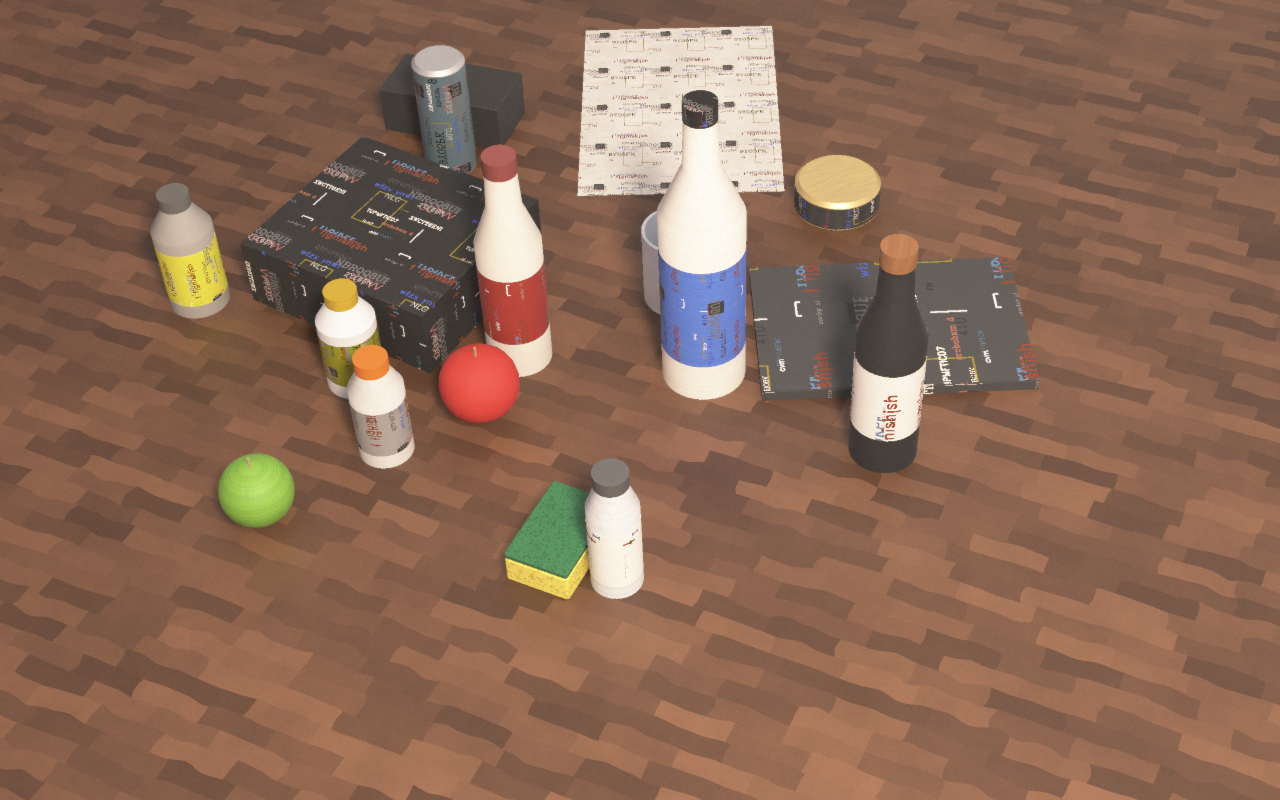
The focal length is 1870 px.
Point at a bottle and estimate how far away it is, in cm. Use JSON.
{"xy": [702, 263], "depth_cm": 157.7}
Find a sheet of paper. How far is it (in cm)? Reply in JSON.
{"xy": [649, 107], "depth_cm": 200.8}
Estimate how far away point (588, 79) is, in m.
2.05
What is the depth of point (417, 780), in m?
1.41
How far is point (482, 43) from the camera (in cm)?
210.5
